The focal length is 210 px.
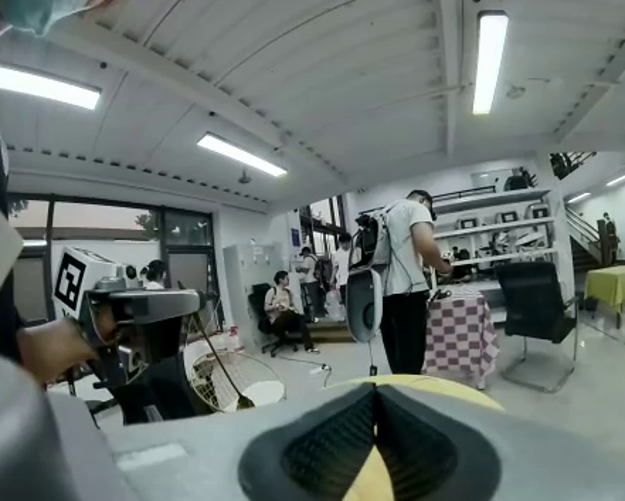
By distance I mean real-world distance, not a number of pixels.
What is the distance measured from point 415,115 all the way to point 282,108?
64.88 inches

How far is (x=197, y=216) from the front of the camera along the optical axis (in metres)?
4.390

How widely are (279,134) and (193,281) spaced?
10.110 ft

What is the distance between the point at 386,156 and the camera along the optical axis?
137.25 inches

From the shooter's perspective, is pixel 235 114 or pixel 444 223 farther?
pixel 444 223

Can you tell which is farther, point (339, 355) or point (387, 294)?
point (339, 355)

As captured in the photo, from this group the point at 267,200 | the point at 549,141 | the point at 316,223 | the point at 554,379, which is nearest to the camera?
the point at 554,379

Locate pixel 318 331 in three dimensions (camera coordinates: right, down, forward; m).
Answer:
(0.057, 1.344, 3.474)

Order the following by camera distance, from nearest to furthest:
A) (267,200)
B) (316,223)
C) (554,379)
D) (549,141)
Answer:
(554,379) → (549,141) → (267,200) → (316,223)

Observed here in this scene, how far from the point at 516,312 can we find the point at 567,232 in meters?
2.392

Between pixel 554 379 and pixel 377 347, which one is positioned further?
pixel 377 347

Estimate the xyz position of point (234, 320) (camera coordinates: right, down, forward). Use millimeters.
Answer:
(-1518, 1269, 4015)

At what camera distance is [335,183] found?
4.291 metres

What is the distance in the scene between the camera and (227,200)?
4.405m

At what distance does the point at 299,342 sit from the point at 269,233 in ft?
8.999

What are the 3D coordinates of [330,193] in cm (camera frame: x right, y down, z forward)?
(34.6, -115.4, 437.3)

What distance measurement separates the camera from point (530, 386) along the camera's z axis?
0.875 meters

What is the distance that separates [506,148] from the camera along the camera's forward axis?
2.505m

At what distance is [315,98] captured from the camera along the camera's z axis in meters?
2.200

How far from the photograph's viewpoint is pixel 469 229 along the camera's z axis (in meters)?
2.450

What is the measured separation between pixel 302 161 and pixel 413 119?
5.466 ft

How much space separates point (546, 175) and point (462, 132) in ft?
5.229

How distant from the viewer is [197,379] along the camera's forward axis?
3.907 feet
